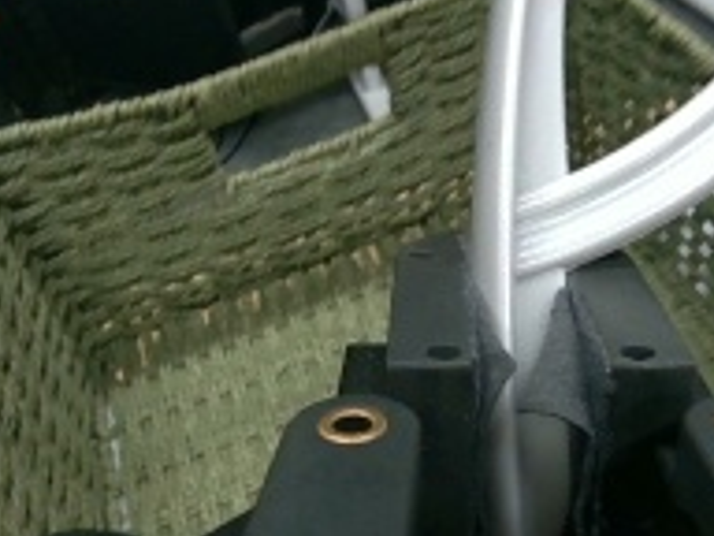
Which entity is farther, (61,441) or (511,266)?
(61,441)

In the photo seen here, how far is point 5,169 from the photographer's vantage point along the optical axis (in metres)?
0.35

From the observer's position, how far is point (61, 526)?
28.4 cm

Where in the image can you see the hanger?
(522, 169)

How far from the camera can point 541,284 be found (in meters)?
0.10

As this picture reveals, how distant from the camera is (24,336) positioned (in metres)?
0.32

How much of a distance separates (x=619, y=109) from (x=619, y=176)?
0.25 meters

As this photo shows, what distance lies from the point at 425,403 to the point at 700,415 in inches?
1.10

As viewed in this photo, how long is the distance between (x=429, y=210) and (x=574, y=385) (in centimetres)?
30.9

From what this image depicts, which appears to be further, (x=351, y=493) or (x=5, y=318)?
(x=5, y=318)

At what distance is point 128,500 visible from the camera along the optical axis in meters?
0.33

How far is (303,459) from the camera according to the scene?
0.07m

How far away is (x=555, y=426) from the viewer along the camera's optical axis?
0.09 metres

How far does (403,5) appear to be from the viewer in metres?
0.35

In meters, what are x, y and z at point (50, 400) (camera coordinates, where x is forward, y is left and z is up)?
(0.319, 0.115, -0.051)

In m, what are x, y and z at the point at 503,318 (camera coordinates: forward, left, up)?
(0.098, -0.018, -0.006)

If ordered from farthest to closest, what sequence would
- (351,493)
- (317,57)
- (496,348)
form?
(317,57)
(496,348)
(351,493)

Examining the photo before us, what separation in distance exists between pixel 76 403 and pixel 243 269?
3.77 inches
